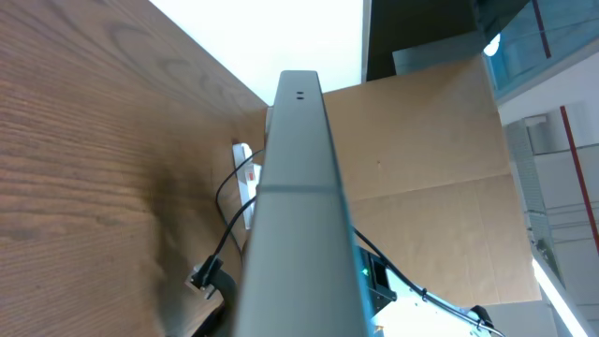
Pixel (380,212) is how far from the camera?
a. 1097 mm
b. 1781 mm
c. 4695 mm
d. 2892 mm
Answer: a
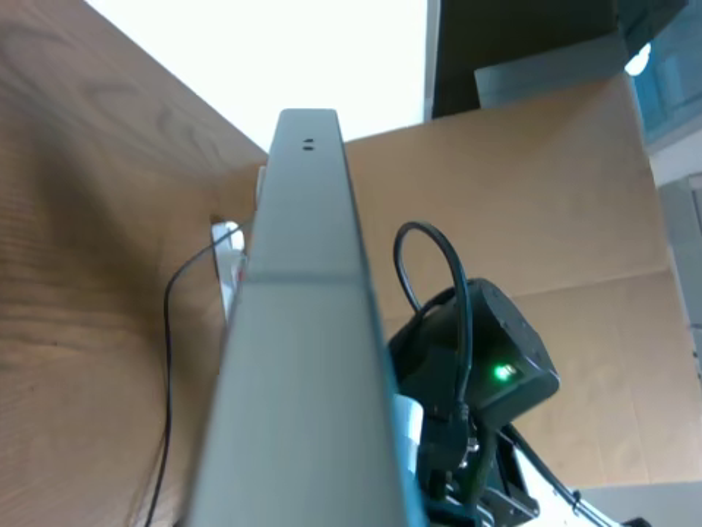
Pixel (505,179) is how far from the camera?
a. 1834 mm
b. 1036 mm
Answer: b
